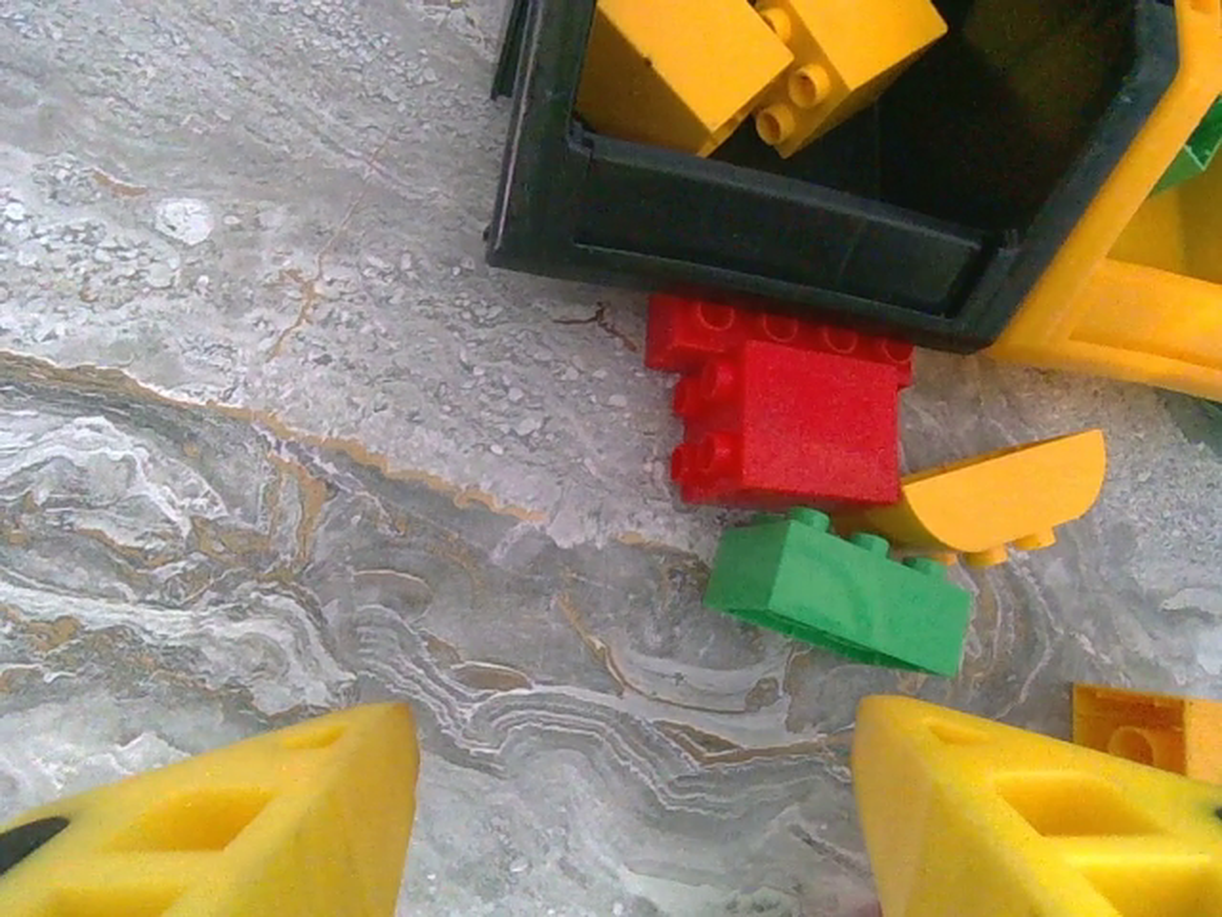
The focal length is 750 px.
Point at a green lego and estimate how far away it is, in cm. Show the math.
Pixel: (841, 593)
Opposite edges: (718, 544), (967, 630)
Span in pixels = sqrt((967 - 718)^2 + (630 - 544)^2) = 263 px
Actual span ≈ 5.7 cm
Distance = focal length * actual span / span in pixels = 750 * 5.7 / 263 = 16.3 cm
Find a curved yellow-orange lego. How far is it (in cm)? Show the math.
Pixel: (1003, 495)
Opposite edges: (964, 460), (991, 563)
Span in pixels = sqrt((991 - 964)^2 + (563 - 460)^2) = 106 px
Actual span ≈ 2.5 cm
Distance = focal length * actual span / span in pixels = 750 * 2.5 / 106 = 17.7 cm
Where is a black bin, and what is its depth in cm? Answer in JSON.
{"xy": [764, 214], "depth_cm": 15.1}
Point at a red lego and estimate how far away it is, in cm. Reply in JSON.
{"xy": [787, 405], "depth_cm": 15.8}
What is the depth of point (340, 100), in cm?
16.9
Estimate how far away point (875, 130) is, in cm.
21.3
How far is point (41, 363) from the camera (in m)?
0.142
